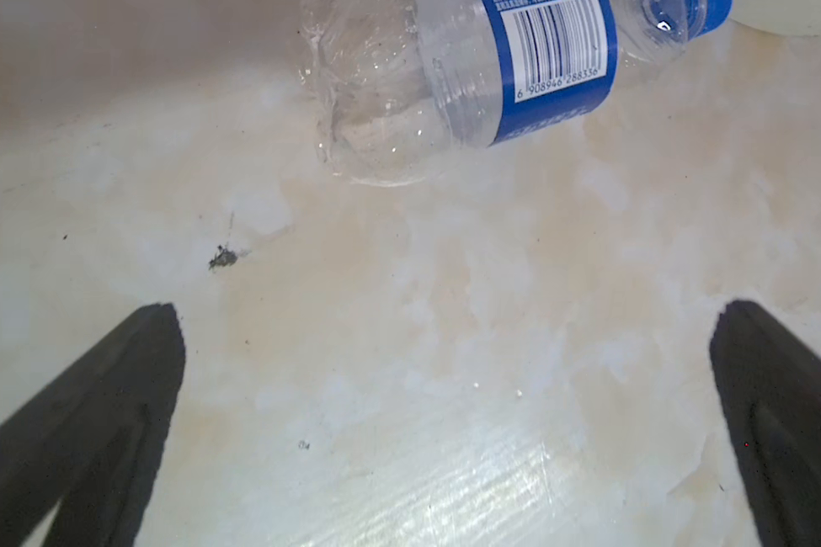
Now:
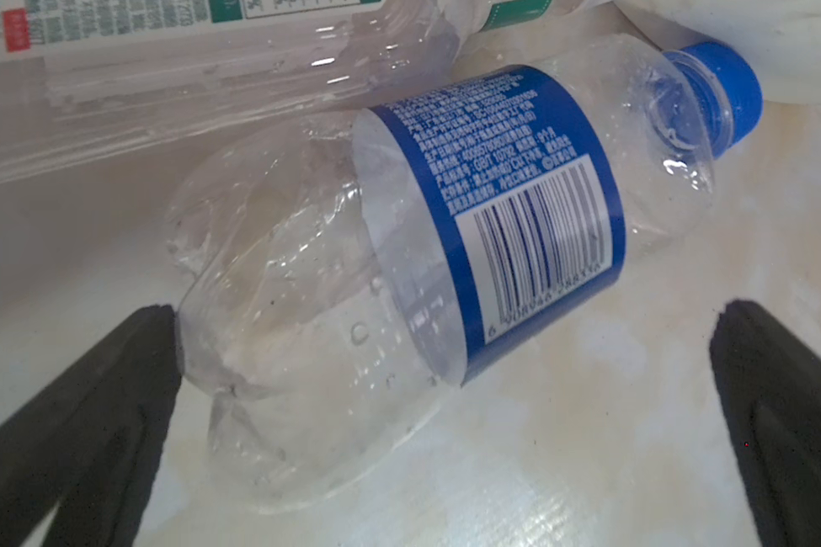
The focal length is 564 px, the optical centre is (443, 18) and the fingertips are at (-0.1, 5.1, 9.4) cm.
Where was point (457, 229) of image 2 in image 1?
[502, 20]
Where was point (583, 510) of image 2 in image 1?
[568, 297]
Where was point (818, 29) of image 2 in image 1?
out of view
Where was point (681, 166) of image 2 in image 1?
[665, 28]
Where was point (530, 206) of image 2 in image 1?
[552, 17]
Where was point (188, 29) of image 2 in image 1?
out of view
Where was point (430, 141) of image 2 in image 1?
out of view
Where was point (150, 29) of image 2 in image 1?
out of view
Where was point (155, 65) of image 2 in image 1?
out of view
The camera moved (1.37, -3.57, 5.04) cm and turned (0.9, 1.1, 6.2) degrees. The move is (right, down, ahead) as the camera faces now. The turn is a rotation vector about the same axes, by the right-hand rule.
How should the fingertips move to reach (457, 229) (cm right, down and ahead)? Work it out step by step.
In image 1: (502, 20)
Lens distortion: small
Without the rotation = (502, 20) rotated by (-0.9, -1.1, -6.2) degrees = (491, 23)
Parallax in y = 23 - 229 = -206 px
Pixels from centre = 23 - 18 = 5 px
Depth = (focal length × move down - pixels from centre × move ahead) / parallax = (564 × (-3.57) - 5 × 5.04) / (-206) = (-2013.48 - 25.2) / (-206) = -2038.68 / (-206) = 9.9 cm
Right of the camera ≈ 0.3 cm
Down from the camera ≈ 3.5 cm
Offset = (right, down, depth) - fingertips = (0.3, 3.5, 9.9) - (-0.1, 5.1, 9.4) = (0.4, -1.6, 0.5) cm
Would the fingertips close on that exact spot? maybe
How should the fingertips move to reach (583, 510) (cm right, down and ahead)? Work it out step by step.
In image 1: (568, 297)
Lens distortion: small
Without the rotation = (568, 297) rotated by (-0.9, -1.1, -6.2) degrees = (588, 292)
Parallax in y = 292 - 510 = -218 px
Pixels from centre = 292 - 18 = 274 px
Depth = (focal length × move down - pixels from centre × move ahead) / parallax = (564 × (-3.57) - 274 × 5.04) / (-218) = (-2013.48 - 1380.96) / (-218) = -3394.44 / (-218) = 15.6 cm
Right of the camera ≈ 3.9 cm
Down from the camera ≈ 12.8 cm
Offset = (right, down, depth) - fingertips = (3.9, 12.8, 15.6) - (-0.1, 5.1, 9.4) = (4.0, 7.7, 6.2) cm
Would the fingertips close on that exact spot? no
